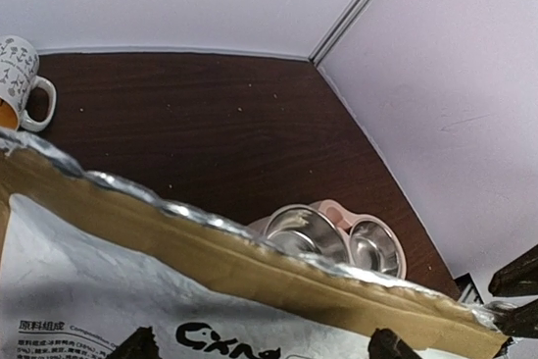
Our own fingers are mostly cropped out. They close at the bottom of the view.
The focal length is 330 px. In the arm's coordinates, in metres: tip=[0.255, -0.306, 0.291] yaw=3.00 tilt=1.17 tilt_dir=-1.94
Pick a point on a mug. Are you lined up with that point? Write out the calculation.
Mug: pixel (3, 79)
Where the gripper would land if lowered vertically: (232, 358)
Offset right in the picture ≈ -0.251 m
Offset up in the picture ≈ 0.255 m
Picture right, in the arm's axes = (cos(yaw), sin(yaw)) = (cos(3.00), sin(3.00)) = (-0.990, 0.141)
Picture up, in the arm's axes = (-sin(yaw), cos(yaw)) = (-0.141, -0.990)
Move = offset right · picture right + offset up · picture up = -0.251 · (-0.990, 0.141) + 0.255 · (-0.141, -0.990) = (0.213, -0.288) m
Goal = tip + move = (0.255, -0.306) + (0.213, -0.288) = (0.468, -0.594) m
Distance to move = √(0.213² + (-0.288)²) = 0.358 m
Lined up (within 0.02 m)? 0.358 ≥ 0.02, so no
